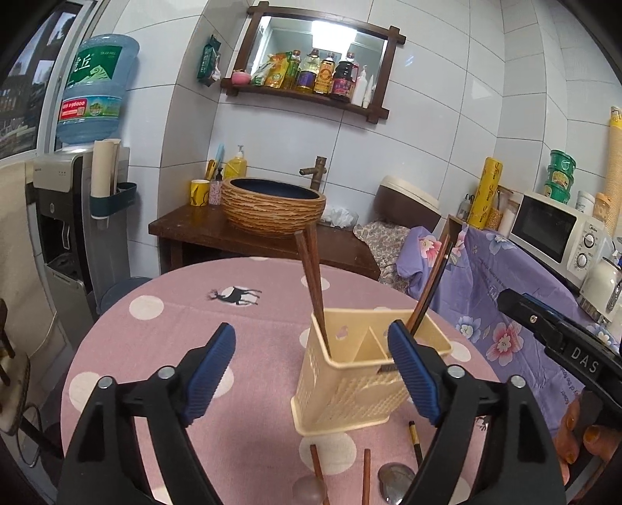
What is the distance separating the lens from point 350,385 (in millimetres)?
184

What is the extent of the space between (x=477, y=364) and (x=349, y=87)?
1032 mm

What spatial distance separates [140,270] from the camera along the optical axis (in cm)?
80.1

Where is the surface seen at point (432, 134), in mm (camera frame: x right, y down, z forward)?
(599, -625, 955)

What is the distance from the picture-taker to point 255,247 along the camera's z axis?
2.270ft

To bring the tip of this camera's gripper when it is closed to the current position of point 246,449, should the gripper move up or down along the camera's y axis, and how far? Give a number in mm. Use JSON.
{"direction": "down", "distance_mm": 176}

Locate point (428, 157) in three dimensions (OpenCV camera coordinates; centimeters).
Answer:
(57.8, -51.4, 100.6)

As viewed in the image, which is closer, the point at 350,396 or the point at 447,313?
the point at 350,396

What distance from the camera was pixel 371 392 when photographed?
0.200 meters

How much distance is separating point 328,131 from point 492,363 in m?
1.142

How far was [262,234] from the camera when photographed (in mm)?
748

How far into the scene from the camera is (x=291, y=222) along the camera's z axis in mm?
732

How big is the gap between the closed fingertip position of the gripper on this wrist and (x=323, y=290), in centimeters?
42.3

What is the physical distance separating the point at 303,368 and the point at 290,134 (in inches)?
39.65

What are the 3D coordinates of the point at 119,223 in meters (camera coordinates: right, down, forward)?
(-0.715, -0.137, 0.667)

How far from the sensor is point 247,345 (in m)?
0.349

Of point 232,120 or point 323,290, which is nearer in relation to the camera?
point 323,290

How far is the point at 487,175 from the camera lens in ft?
2.756

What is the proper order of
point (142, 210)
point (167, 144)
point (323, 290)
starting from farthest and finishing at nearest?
point (142, 210) → point (167, 144) → point (323, 290)

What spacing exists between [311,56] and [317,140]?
416 millimetres

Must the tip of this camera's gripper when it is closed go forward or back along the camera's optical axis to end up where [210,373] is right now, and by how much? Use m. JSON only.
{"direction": "back", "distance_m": 0.052}

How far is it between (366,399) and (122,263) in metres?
0.983

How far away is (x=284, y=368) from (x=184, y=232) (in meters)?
0.556

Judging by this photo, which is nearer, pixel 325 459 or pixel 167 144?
pixel 325 459

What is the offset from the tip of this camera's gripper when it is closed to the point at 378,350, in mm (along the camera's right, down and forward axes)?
(68, 56, 93)

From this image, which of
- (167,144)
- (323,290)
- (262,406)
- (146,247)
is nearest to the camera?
(262,406)

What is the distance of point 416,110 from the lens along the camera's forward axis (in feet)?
2.970
